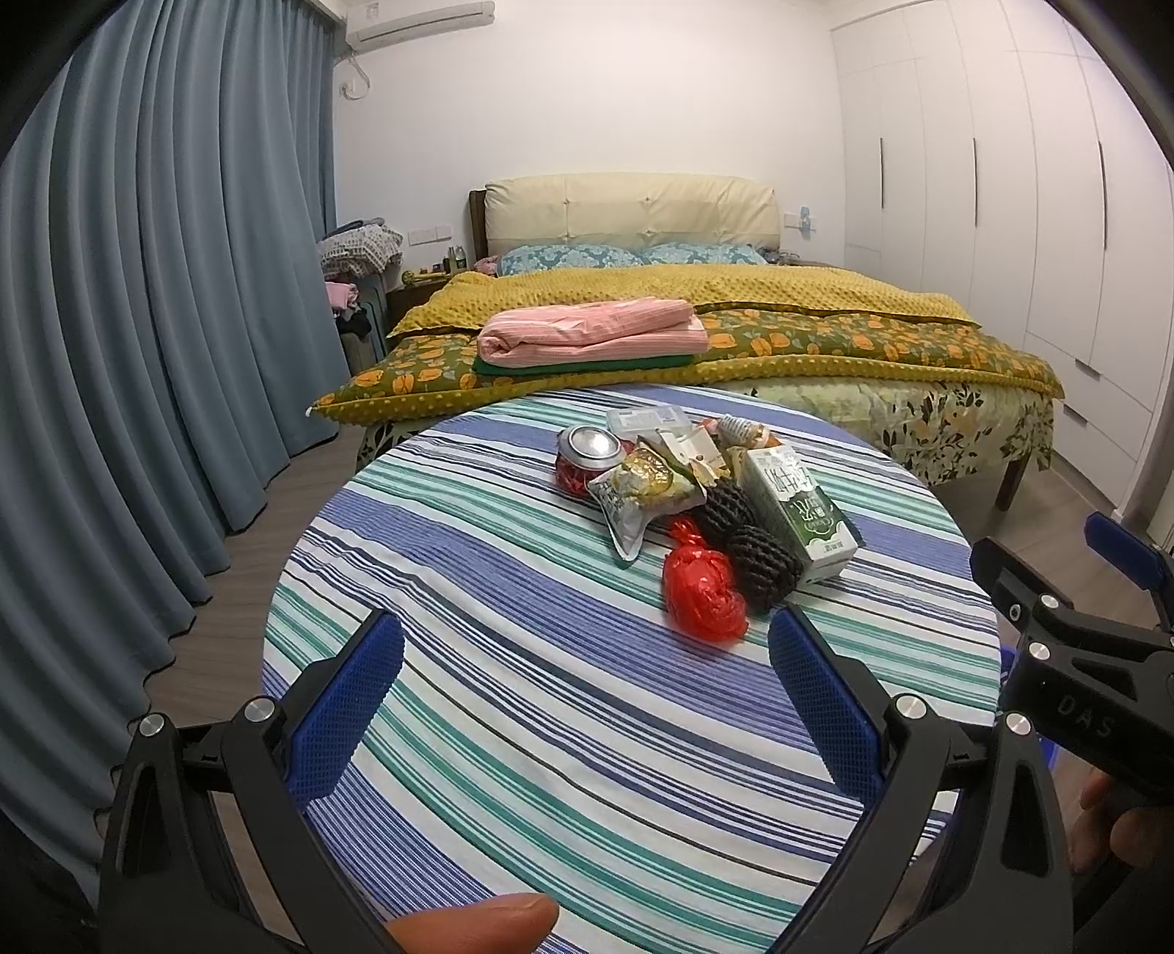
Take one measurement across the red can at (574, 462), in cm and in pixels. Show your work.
Real size ~ 7.2 cm
Edges: (556, 484), (604, 430)
Apparent size = sqrt((604 - 556)**2 + (484 - 430)**2) = 72 px
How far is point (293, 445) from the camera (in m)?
1.593
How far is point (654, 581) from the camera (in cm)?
33.3
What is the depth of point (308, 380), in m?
1.538
